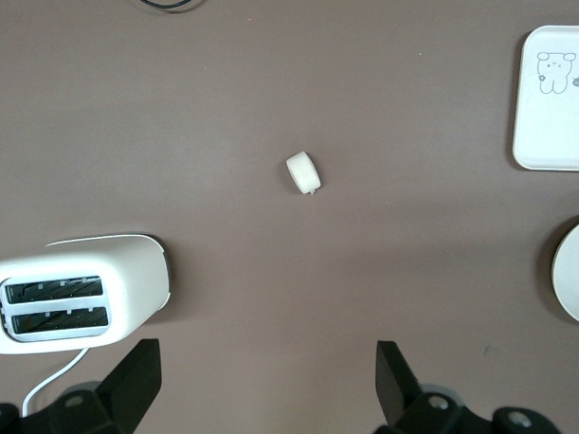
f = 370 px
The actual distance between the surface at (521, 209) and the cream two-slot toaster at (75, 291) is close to 71cm.
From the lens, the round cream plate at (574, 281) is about 60cm away.
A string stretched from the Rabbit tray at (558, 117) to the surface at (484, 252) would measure 24cm.
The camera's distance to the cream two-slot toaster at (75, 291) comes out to 52cm.
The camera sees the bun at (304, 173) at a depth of 56cm.
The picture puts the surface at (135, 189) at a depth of 61cm.
